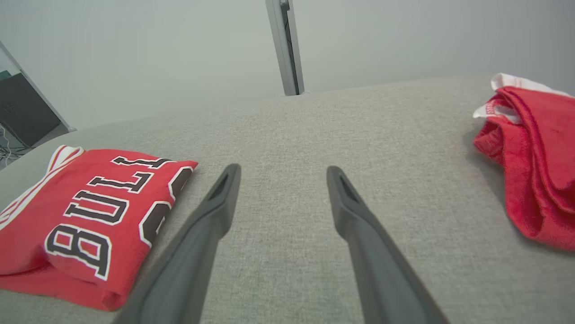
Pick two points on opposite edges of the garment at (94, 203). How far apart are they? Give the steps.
Physical span ≈ 14.9 cm
Opposite edges: (74, 302), (106, 149)
Apparent span = √((106 - 74)² + (302 - 149)²) = 156 px
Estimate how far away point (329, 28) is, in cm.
57.5
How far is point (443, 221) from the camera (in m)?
0.157
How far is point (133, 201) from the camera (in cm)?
19.1
